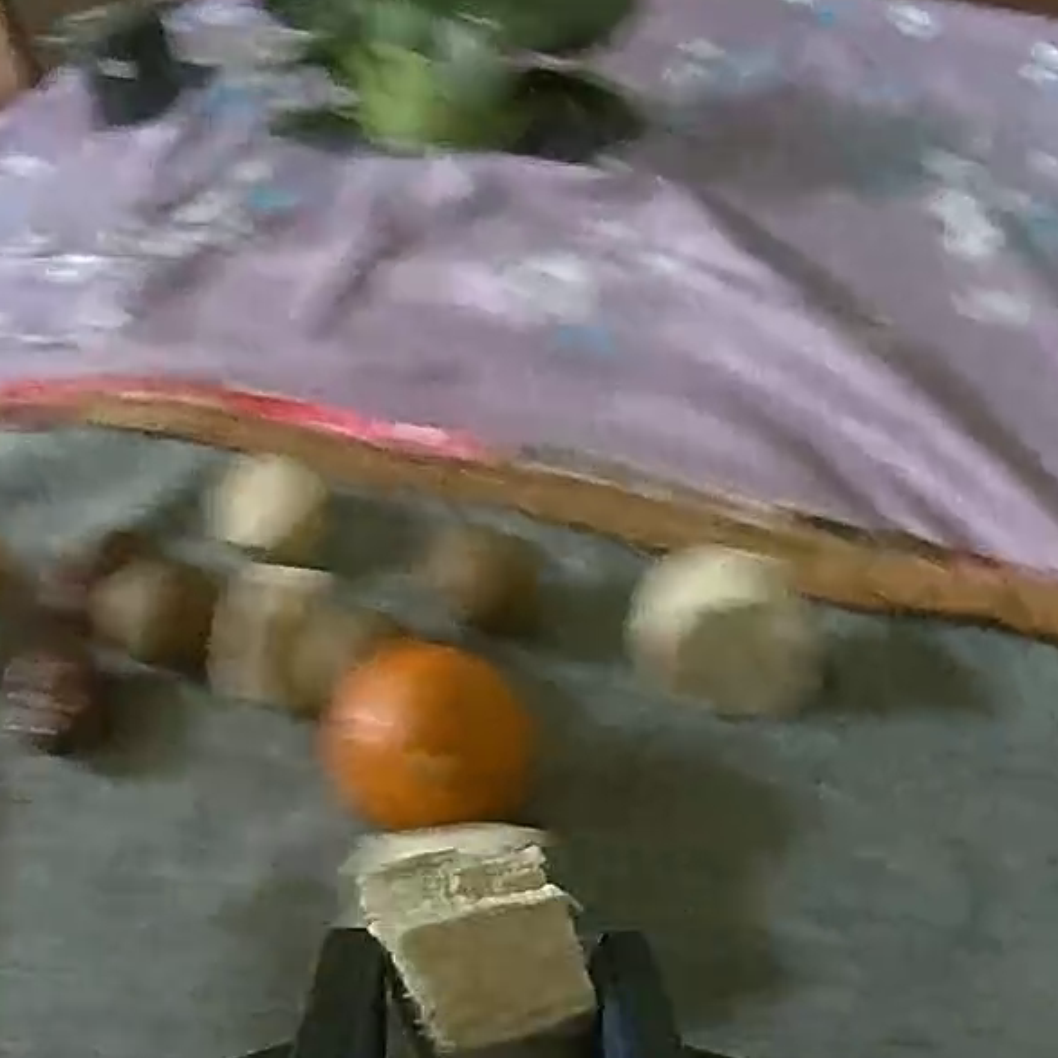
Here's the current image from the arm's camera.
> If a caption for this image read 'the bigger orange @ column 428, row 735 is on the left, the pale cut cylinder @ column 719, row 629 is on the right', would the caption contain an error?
no
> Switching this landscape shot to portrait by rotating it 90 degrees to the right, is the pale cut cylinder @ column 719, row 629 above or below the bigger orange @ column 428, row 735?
below
